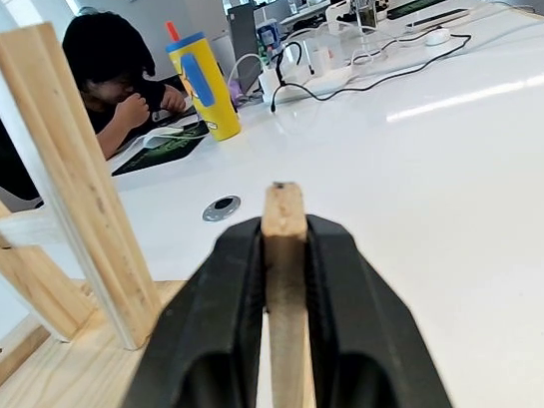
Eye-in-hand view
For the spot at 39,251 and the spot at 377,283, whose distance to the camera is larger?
The spot at 39,251

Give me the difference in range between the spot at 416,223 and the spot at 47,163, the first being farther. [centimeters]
10.4cm

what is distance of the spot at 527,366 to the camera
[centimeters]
15.3cm

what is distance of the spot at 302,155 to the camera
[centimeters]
46.9cm

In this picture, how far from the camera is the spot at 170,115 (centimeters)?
114.9cm

